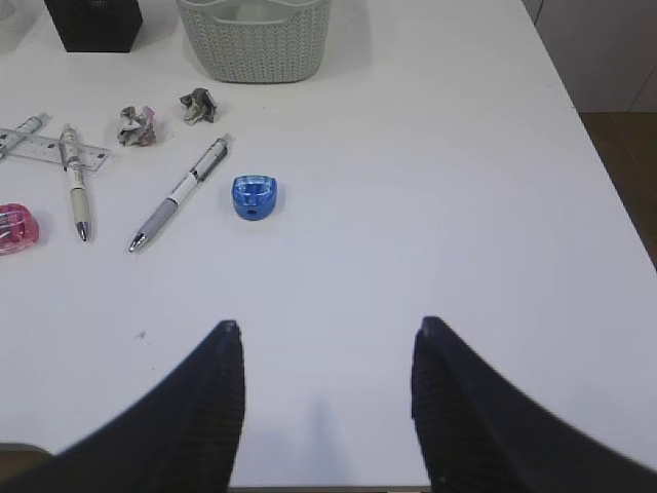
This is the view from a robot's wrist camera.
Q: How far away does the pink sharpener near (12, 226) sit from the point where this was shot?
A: 15.7 in
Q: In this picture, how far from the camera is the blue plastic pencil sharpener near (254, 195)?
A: 16.4 in
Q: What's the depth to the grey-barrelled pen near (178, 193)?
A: 16.9 in
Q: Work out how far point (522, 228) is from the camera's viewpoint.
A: 16.6 in
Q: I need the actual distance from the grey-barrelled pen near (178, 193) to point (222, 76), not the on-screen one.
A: 6.6 in
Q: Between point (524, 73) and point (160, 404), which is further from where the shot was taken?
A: point (524, 73)
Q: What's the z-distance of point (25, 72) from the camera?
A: 21.7 in
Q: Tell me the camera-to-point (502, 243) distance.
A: 16.2 in
